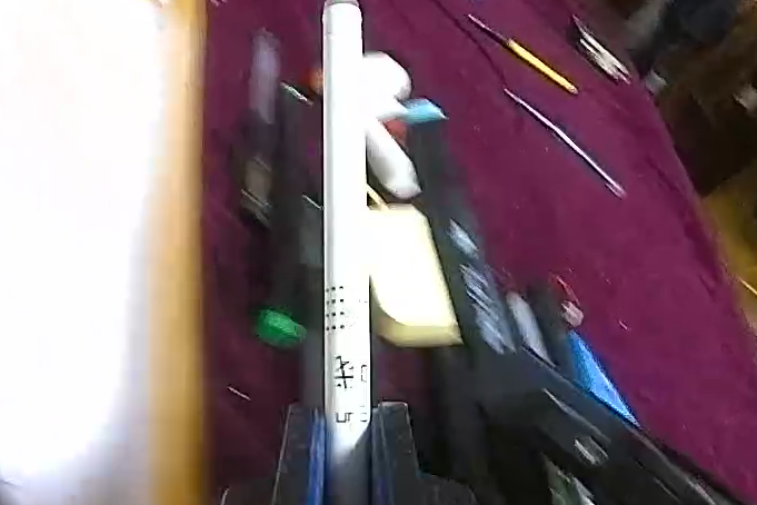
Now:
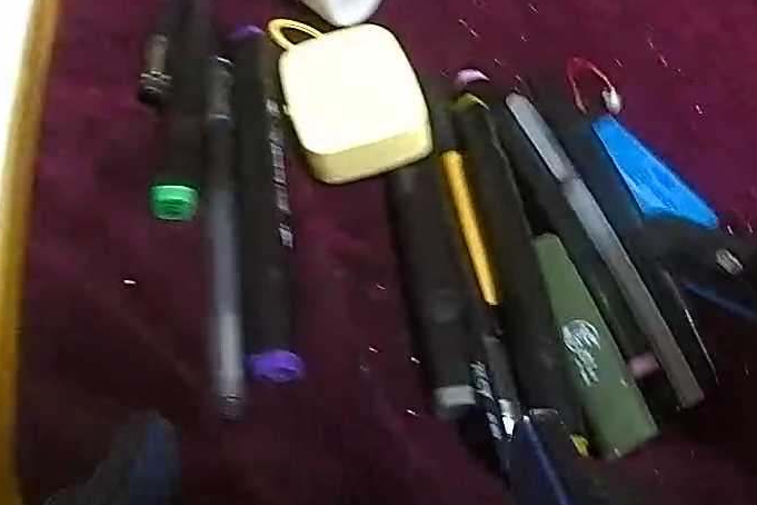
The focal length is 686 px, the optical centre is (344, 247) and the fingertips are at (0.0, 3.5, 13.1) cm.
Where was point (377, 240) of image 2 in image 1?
[415, 400]
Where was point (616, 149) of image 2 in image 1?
[577, 356]
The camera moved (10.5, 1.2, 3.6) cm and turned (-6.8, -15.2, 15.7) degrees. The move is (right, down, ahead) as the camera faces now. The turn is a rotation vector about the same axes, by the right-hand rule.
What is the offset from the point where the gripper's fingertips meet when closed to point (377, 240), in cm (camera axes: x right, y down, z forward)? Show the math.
Same point in image 1: (415, 400)
Lens distortion: small
With the camera's turn undone = (415, 400) rotated by (6.8, 15.2, -15.7) degrees = (634, 273)
Shift in x = 634 − 377 = 257 px
Pixels from centre = 634 − 344 = 290 px
Depth = (focal length × move right − pixels from centre × move ahead) / shift = (686 × 10.5 − 290 × 3.6) / 257 = (7203 − 1044) / 257 = 6159 / 257 = 24.0 cm
Right of the camera = (x − centre x) × depth / focal length = (377 − 344) × 24.0 / 686 = 1.2 cm
Down from the camera = (y − centre y) × depth / focal length = (240 − 247) × 24.0 / 686 = -0.2 cm
Offset = (right, down, depth) − fingertips = (1.2, -0.2, 24.0) − (0.0, 3.5, 13.1) = (1.2, -3.7, 10.9) cm
Between the fingers? no
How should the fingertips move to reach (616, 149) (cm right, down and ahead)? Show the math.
Same point in image 1: (577, 356)
Lens distortion: noticeable, but triangulation still works here
With the camera's turn undone = (577, 356) rotated by (6.8, 15.2, -15.7) degrees = (815, 181)
Shift in x = 815 − 616 = 199 px
Pixels from centre = 815 − 344 = 471 px
Depth = (focal length × move right − pixels from centre × move ahead) / shift = (686 × 10.5 − 471 × 3.6) / 199 = (7203 − 1695.6) / 199 = 5507.4 / 199 = 27.7 cm
Right of the camera ≈ 11.7 cm
Down from the camera ≈ -4.2 cm
Offset = (right, down, depth) − fingertips = (11.7, -4.2, 27.7) − (0.0, 3.5, 13.1) = (11.7, -7.7, 14.6) cm
Between the fingers? no
